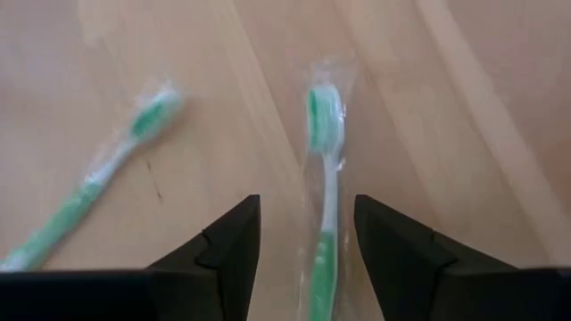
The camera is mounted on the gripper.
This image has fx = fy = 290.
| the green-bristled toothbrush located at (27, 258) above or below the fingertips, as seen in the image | below |
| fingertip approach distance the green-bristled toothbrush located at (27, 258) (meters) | 0.030 |
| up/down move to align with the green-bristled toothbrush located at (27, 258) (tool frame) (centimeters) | 4.9 down |
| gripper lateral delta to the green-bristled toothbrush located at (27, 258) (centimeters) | 14.9 to the left |
